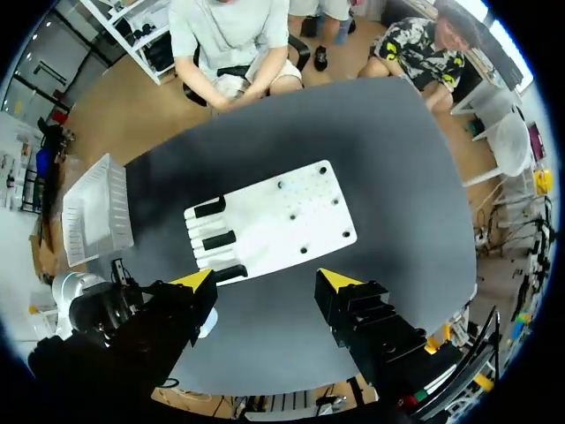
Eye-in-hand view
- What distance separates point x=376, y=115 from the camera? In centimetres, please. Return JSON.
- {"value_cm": 34.4}
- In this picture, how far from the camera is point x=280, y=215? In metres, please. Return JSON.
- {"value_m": 0.328}
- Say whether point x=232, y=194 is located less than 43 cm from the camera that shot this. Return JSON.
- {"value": true}
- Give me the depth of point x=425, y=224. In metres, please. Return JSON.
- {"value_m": 0.302}
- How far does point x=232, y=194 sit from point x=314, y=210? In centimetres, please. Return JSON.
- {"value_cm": 15.2}
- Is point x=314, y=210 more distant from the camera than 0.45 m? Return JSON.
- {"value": false}
